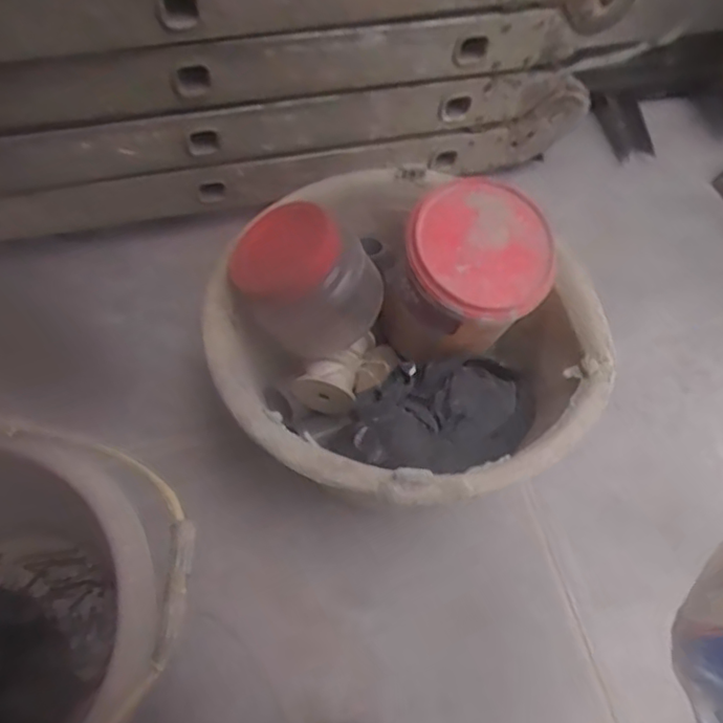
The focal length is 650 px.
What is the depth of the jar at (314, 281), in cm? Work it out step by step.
Opposite edges: (262, 215), (350, 347)
Actual size ≈ 12.4 cm
Size in pixels = √((350 − 262)² + (347 − 215)²) = 159 px
Distance from the camera = focal length × actual size ÷ size in pixels = 650 × 12.4 ÷ 159 = 50.7 cm
